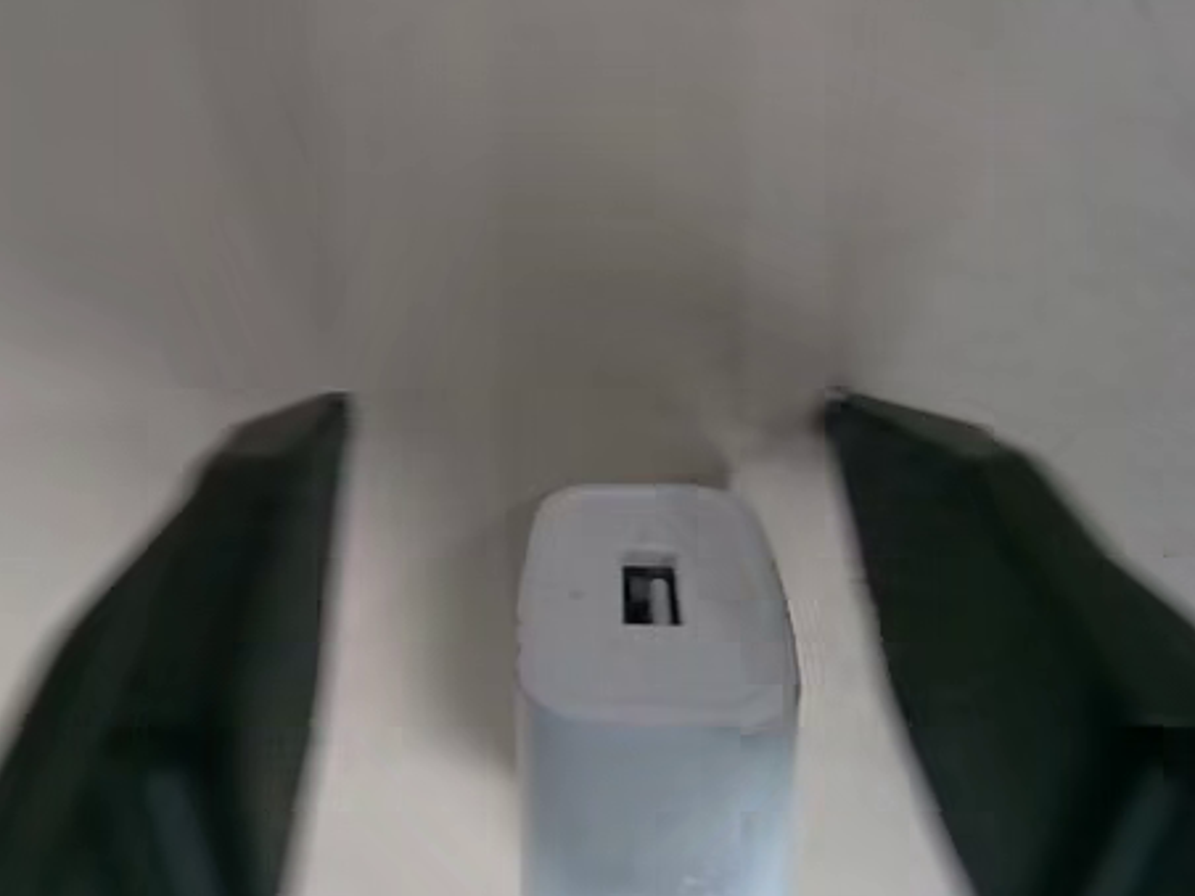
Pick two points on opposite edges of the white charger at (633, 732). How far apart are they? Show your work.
True size ≈ 2.3 cm
Opposite edges: (519, 732), (797, 732)
Apparent size = 797 - 519 = 278 px
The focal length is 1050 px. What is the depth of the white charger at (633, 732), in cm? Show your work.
Distance from the camera = focal length · true size / apparent size = 1050 · 2.3 / 278 = 8.7 cm
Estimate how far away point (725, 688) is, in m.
0.09
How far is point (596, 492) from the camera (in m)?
0.10
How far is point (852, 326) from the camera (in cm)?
10.5
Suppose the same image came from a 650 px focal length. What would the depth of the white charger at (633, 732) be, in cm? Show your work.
Distance from the camera = focal length · true size / apparent size = 650 · 2.3 / 278 = 5.4 cm
